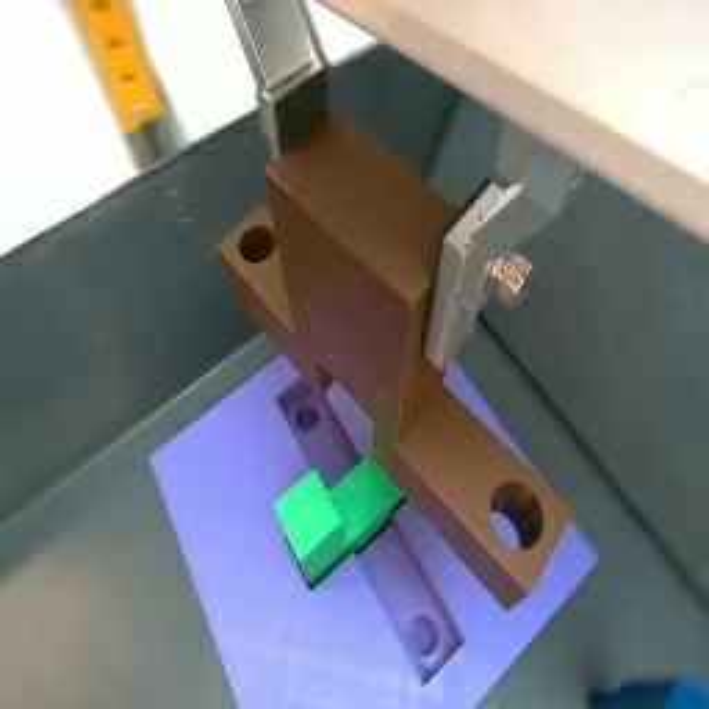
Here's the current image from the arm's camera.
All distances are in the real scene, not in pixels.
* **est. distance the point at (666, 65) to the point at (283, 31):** 4.2 inches
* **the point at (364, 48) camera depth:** 13.9 inches
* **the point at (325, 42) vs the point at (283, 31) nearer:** the point at (283, 31)
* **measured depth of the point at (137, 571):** 13.5 inches
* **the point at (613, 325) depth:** 13.7 inches
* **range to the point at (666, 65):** 2.2 inches
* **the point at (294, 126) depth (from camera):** 5.5 inches
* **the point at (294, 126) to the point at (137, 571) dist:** 12.4 inches
